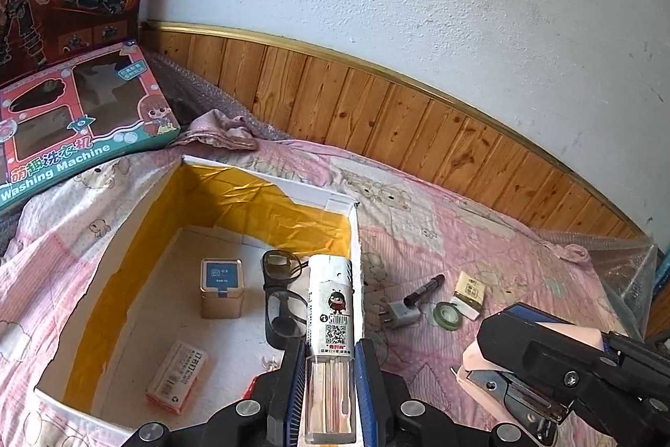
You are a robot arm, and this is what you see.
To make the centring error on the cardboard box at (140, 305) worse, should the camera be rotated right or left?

right

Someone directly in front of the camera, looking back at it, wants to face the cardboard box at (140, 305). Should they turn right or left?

right

